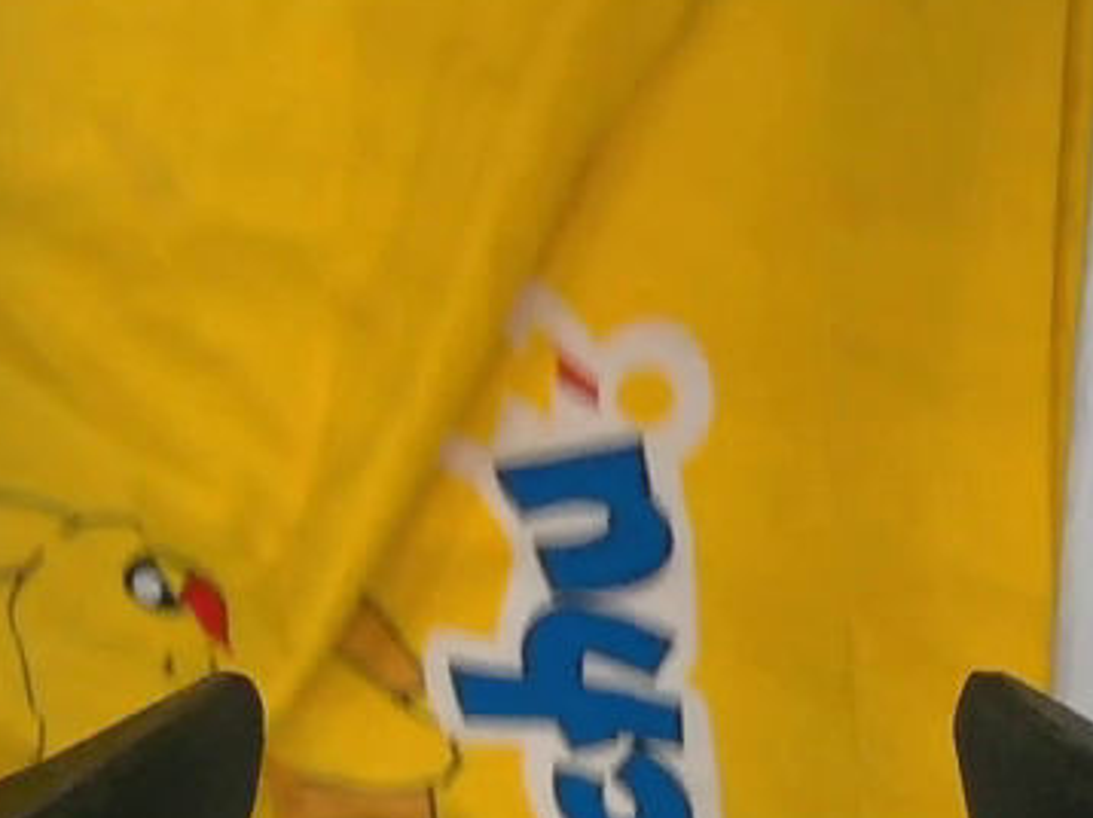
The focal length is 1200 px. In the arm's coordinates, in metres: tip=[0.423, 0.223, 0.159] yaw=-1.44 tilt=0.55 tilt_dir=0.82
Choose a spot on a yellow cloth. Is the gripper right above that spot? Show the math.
Yellow cloth: pixel (129, 144)
Going straight down, the gripper lands at: (835, 374)
Offset right in the picture ≈ -0.186 m
Offset up in the picture ≈ 0.037 m
Picture right, in the arm's axes = (cos(yaw), sin(yaw)) = (cos(-1.44), sin(-1.44)) = (0.130, -0.991)
Picture up, in the arm's axes = (-sin(yaw), cos(yaw)) = (0.991, 0.130)
Move = offset right × picture right + offset up × picture up = -0.186 × (0.130, -0.991) + 0.037 × (0.991, 0.130) = (0.012, 0.189) m
New position = tip + move = (0.423, 0.223) + (0.012, 0.189) = (0.435, 0.412) m
Distance to move = √(0.012² + 0.189²) = 0.189 m
Lined up (within 0.02 m)? 0.189 ≥ 0.02, so no
